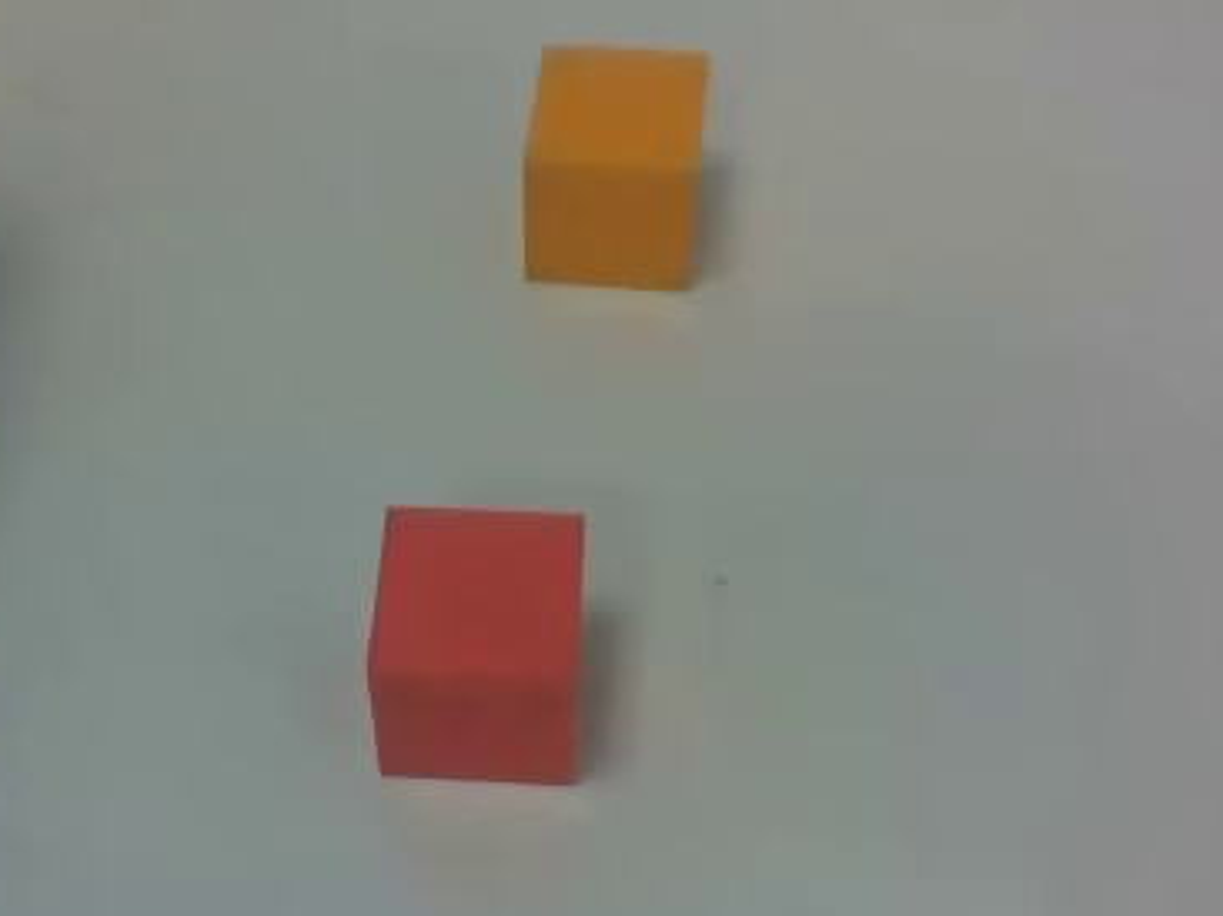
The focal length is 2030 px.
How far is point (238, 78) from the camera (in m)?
0.555
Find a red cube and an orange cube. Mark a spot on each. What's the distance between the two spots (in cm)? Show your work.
Red cube: pixel (472, 660), depth ≈ 38.5 cm
Orange cube: pixel (623, 111), depth ≈ 47.7 cm
Difference in the image plane ≈ 13.2 cm
Depth difference = 47.7 - 38.5 = 9.2 cm
Total distance = √(difference in the image plane² + depth difference²) = √(13.2² + 9.2²) = 16.1 cm
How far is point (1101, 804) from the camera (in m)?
0.407
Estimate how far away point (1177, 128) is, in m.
0.532
